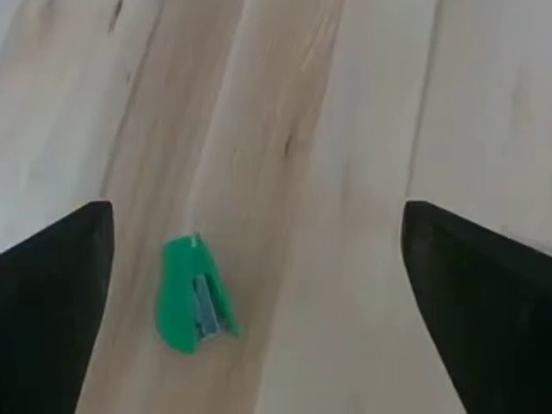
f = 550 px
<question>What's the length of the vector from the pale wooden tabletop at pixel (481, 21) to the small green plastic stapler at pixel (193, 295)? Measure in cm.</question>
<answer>approx. 18.7cm</answer>
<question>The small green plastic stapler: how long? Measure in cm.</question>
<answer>approx. 3.6cm</answer>
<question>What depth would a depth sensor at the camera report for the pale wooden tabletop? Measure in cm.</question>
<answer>approx. 26.1cm</answer>
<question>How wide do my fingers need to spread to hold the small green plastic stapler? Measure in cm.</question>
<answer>approx. 2.4cm</answer>
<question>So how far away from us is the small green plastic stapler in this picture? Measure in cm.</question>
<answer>approx. 19.1cm</answer>
